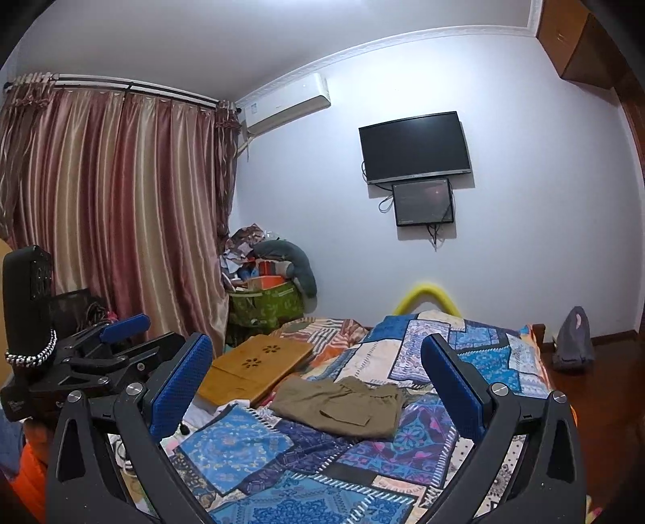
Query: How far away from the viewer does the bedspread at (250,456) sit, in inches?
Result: 15.1 inches
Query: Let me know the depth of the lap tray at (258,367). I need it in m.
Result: 0.902 metres
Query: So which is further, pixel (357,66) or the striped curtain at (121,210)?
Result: pixel (357,66)
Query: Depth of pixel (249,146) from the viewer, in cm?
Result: 219.6 centimetres
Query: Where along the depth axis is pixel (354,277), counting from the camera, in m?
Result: 1.874 metres
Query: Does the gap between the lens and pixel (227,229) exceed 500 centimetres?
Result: no
